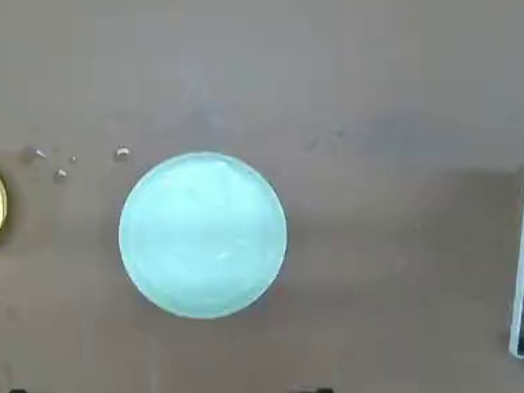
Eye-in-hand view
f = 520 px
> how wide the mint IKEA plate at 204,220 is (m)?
About 0.185 metres, judging by the image.
